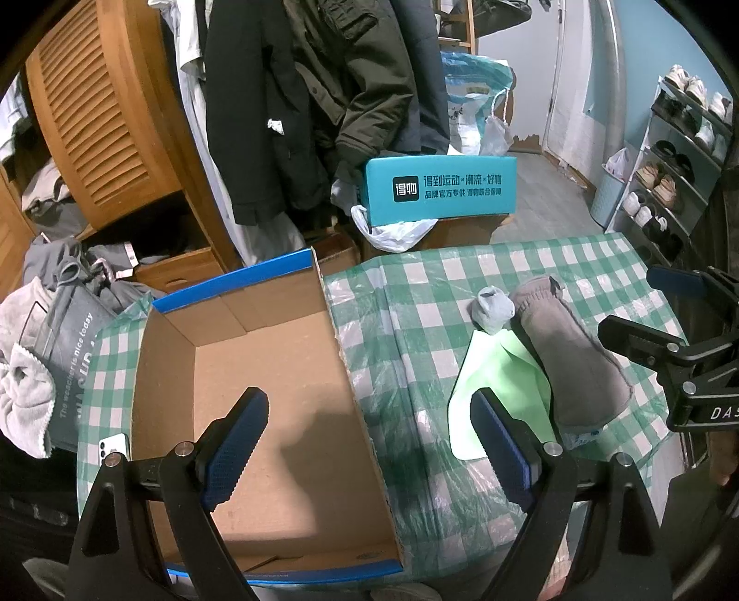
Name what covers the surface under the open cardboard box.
A green and white checked cloth

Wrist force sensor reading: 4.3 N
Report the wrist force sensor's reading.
4.3 N

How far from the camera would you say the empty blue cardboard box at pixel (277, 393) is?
32 cm

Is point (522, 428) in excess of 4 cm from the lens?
yep

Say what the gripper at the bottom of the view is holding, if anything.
Its jaws are open and it isn't holding anything.

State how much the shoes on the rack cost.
I can't tell the price of the shoes from the photo.

